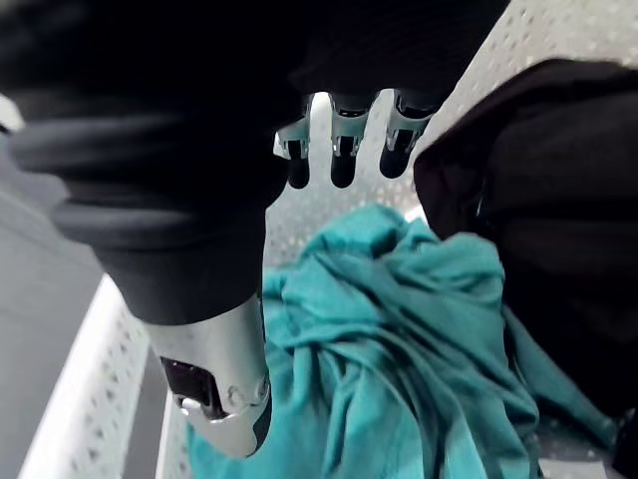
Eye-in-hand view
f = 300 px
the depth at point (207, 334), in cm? Roughly 6.2 cm from the viewpoint.
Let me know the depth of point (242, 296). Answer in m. Point (242, 296) sits about 0.063 m away.
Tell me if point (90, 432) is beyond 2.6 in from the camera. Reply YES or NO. YES
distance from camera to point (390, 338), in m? Roughly 0.150 m.
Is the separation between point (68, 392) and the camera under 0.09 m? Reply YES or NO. NO
